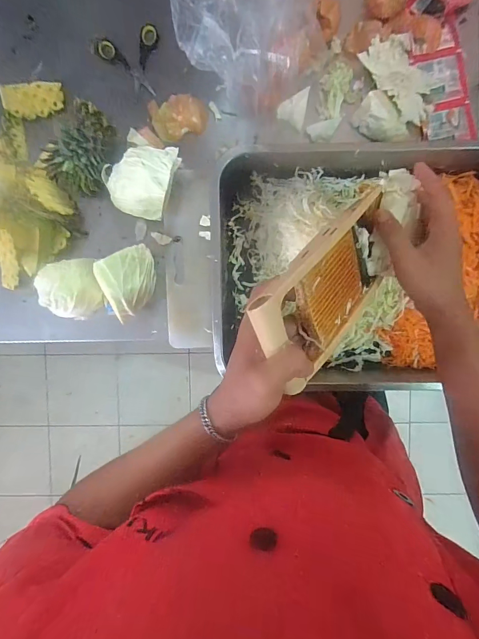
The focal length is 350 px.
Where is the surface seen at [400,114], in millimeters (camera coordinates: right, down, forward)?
(244, -312, 524)

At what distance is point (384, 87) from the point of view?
0.52 m

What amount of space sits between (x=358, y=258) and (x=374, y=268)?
0.111 ft

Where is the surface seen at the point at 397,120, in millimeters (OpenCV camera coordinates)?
(240, -301, 524)

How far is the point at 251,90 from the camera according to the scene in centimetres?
49.1

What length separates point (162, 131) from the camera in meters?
0.54

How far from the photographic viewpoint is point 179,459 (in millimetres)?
371

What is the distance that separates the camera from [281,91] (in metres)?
0.50

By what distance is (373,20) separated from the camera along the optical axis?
1.707 feet

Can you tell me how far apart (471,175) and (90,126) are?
558 mm

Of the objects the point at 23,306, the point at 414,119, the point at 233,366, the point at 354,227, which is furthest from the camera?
the point at 23,306

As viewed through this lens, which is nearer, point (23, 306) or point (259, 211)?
point (259, 211)

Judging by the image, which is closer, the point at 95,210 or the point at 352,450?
the point at 352,450

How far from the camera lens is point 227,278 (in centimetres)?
53.3

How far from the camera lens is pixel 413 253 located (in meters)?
0.37

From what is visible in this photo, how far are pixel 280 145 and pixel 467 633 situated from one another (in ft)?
1.94

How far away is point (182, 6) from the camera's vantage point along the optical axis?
1.361 feet

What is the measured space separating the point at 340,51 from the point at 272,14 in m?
0.14

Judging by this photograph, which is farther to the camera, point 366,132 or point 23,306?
point 23,306

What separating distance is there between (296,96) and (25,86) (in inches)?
16.37

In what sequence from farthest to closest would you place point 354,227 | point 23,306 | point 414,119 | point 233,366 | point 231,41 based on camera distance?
1. point 23,306
2. point 414,119
3. point 231,41
4. point 354,227
5. point 233,366

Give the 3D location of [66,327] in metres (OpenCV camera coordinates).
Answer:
(-0.405, 0.019, 0.809)

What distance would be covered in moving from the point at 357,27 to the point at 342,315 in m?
0.48
